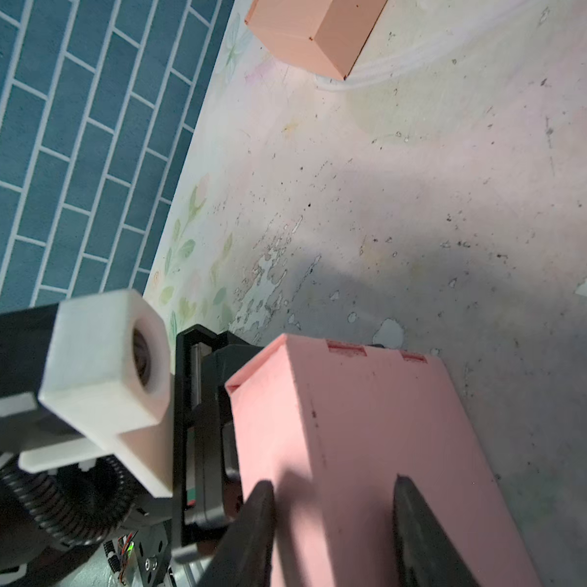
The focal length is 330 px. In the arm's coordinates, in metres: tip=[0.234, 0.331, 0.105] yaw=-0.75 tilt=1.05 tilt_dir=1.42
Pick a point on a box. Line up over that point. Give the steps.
Box: at (313, 33)
Going straight down, the gripper lands at: (326, 496)
Offset right in the image ≈ -0.052 m
Offset up in the image ≈ 0.277 m
Image right, in the arm's axes = (cos(yaw), sin(yaw)) = (cos(-0.75), sin(-0.75)) = (0.732, -0.682)
Image up, in the arm's axes = (-sin(yaw), cos(yaw)) = (0.682, 0.732)
Move = offset right × image right + offset up × image up = -0.052 × (0.732, -0.682) + 0.277 × (0.682, 0.732) = (0.151, 0.238) m
Goal = tip + move = (0.234, 0.331) + (0.151, 0.238) = (0.385, 0.569) m
Distance to move = √(0.151² + 0.238²) = 0.282 m
Lined up before the move (within 0.02 m)? 0.282 ≥ 0.02, so no
